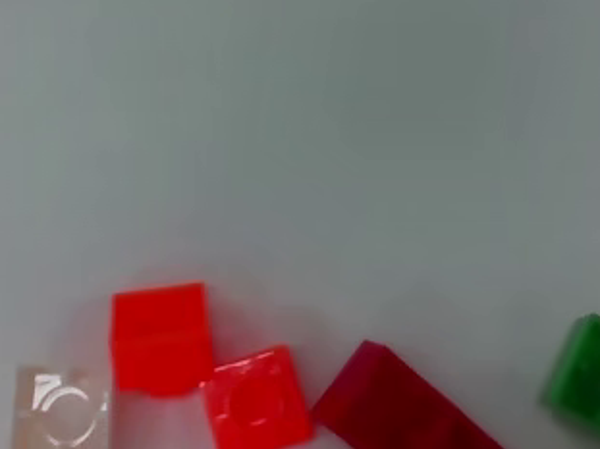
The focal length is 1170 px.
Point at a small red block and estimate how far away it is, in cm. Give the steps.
Location: (159, 326)
Endpoints: (154, 290), (167, 395)
Apparent size = √((167 - 154)² + (395 - 290)²) = 106 px
Real size ≈ 1.7 cm
Depth = focal length × real size / apparent size = 1170 × 1.7 / 106 = 18.8 cm
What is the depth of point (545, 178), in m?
0.203
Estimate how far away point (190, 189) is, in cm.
20.2
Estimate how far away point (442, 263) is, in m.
0.199
